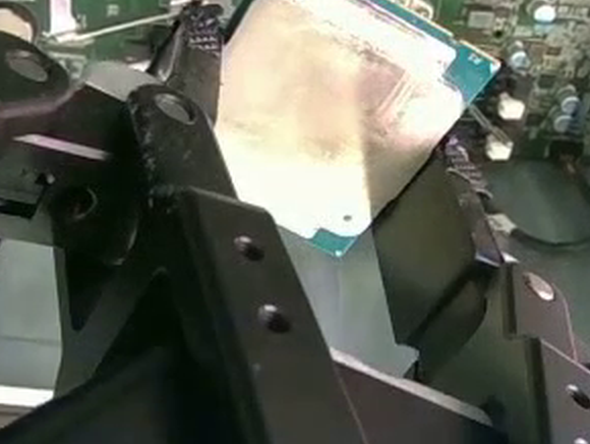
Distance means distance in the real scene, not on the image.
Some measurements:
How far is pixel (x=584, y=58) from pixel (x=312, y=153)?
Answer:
8.5 in
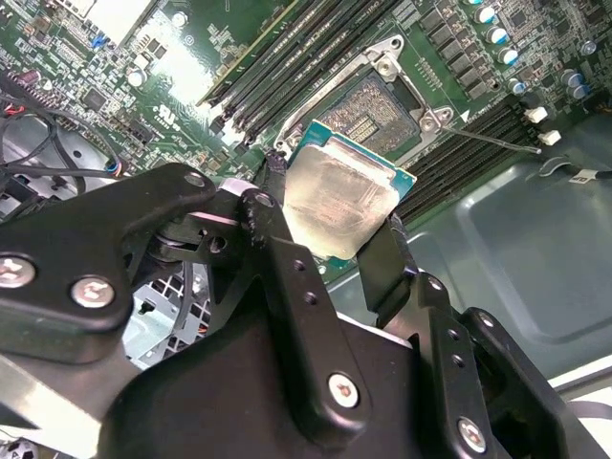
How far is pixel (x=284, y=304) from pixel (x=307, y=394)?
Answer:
0.8 in
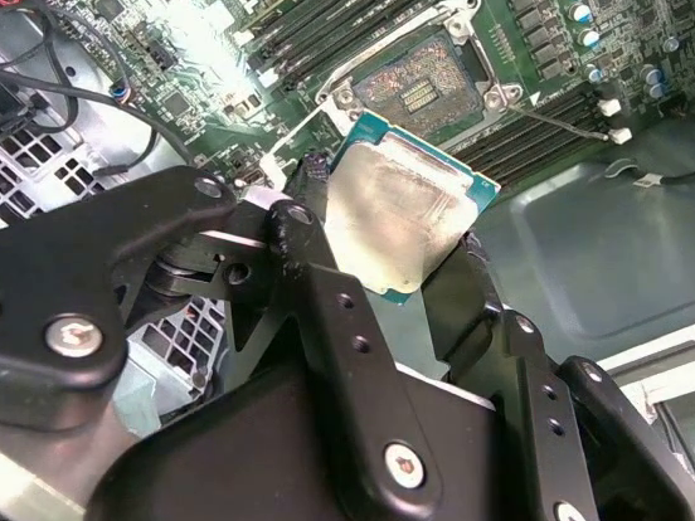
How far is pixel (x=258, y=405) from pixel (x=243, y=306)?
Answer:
1.8 in
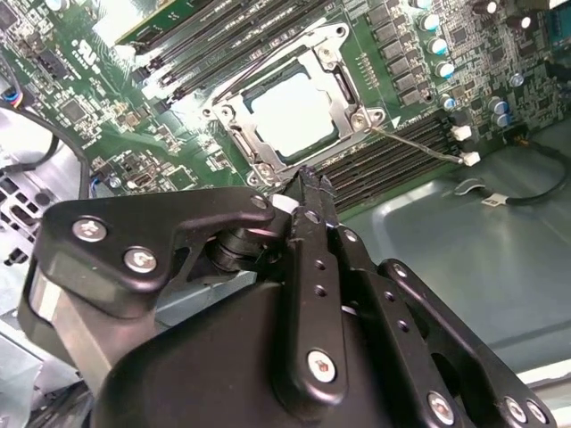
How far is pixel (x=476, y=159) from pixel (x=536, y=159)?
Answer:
1.3 in
